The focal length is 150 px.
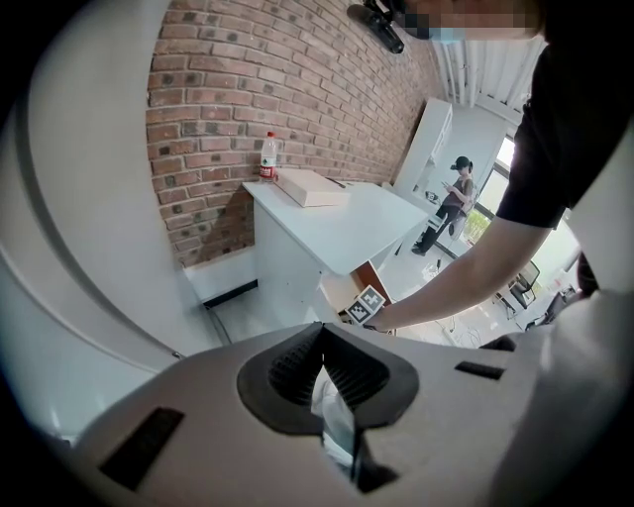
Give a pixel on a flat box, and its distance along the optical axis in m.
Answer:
[311, 186], 0.564 m

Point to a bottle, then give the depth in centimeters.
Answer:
[266, 156], 55.6 centimeters

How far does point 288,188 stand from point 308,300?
456 millimetres

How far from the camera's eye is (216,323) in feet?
2.560

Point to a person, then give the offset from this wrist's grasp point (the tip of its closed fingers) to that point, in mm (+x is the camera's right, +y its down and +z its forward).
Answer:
[451, 197], offset (1830, -833, 1510)

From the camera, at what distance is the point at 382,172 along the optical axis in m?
1.484

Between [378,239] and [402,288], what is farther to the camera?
[402,288]

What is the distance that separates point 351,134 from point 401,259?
1.661 metres

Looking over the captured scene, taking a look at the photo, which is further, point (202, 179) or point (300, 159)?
point (300, 159)

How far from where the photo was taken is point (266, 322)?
2.978 feet

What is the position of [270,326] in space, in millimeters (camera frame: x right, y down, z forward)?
(-324, 484, 896)

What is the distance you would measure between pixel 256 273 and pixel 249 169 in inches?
25.44

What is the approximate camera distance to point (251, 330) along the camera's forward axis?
840 millimetres

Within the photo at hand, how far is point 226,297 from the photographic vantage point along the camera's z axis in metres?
0.906

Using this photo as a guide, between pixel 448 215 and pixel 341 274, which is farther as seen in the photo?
pixel 448 215

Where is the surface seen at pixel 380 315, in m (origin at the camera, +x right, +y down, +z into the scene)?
(0.155, 0.160, 0.349)

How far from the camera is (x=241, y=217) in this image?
723 millimetres

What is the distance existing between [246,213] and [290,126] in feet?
1.623

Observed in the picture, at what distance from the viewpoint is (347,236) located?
1.561ft

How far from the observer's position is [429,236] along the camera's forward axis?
1.976 meters
